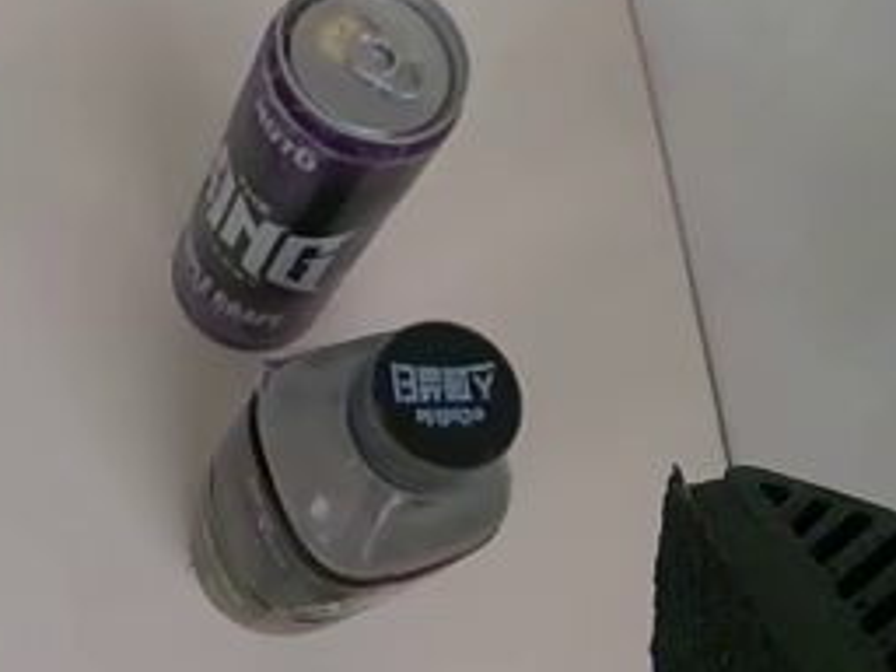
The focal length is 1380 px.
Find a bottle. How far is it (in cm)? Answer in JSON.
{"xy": [358, 477], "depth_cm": 34.4}
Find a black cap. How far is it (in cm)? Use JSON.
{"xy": [449, 407], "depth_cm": 32.9}
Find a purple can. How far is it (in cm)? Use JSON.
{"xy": [358, 78], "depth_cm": 36.9}
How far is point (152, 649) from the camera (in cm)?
45.7
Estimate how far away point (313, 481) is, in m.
0.353
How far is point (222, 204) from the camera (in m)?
0.425
